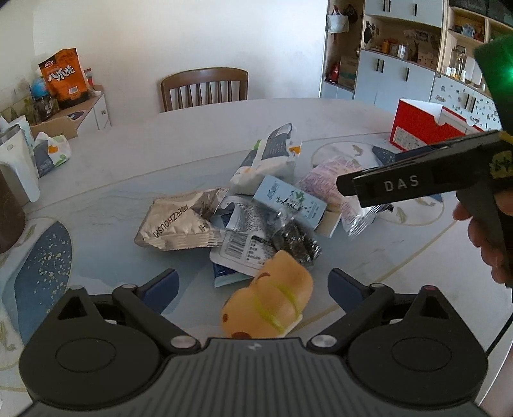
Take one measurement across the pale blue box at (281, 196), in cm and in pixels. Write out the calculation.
Actual size ≈ 7.2 cm
Endpoints: (259, 186), (322, 216)
Size in pixels = sqrt((322 - 259)^2 + (216 - 186)^2) = 70 px
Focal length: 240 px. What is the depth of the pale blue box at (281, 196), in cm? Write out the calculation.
Depth = focal length * actual size / size in pixels = 240 * 7.2 / 70 = 24.7 cm
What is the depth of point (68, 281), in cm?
19.6
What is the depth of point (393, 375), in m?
0.040
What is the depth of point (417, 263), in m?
0.231
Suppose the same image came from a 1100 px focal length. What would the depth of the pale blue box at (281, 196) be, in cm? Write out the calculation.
Depth = focal length * actual size / size in pixels = 1100 * 7.2 / 70 = 113.1 cm
